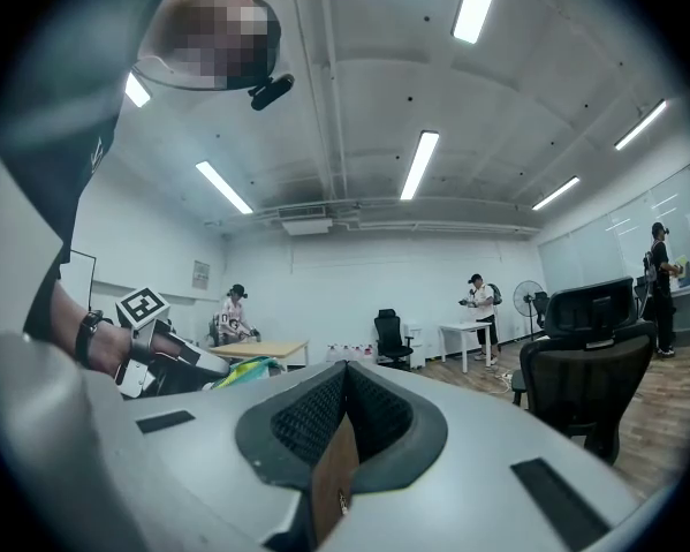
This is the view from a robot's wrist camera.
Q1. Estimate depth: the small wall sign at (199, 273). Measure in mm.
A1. About 3120 millimeters from the camera.

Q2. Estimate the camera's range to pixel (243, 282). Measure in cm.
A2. Close to 376.4 centimeters.

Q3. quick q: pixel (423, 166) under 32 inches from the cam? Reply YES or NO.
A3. NO

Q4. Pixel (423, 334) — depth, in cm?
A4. Estimated at 325.1 centimeters.

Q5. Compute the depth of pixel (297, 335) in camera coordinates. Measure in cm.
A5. Looks like 341.8 centimeters.

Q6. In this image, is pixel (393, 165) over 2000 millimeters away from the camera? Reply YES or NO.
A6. YES

